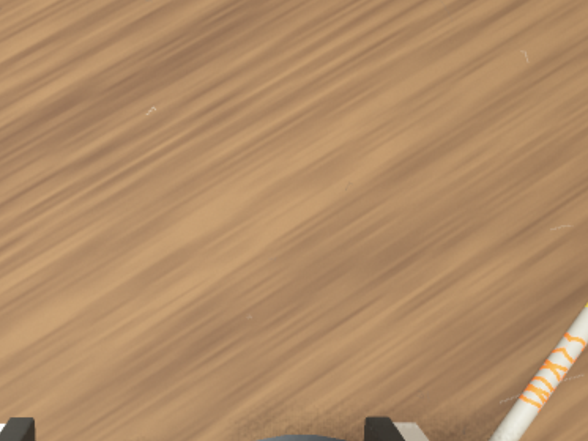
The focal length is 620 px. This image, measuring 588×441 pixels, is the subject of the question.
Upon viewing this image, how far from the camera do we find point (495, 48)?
298mm

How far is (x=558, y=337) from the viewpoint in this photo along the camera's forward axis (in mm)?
265

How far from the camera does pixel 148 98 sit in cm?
26.3

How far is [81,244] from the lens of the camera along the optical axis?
0.790 ft

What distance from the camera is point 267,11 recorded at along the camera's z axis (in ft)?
0.93

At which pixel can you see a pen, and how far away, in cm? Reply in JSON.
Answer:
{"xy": [544, 381], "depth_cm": 25.1}

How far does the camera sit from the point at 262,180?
262 millimetres

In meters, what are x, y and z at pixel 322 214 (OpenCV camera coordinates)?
(0.010, -0.002, 0.262)

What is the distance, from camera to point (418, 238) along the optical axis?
10.50 inches

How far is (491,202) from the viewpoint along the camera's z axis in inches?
10.90
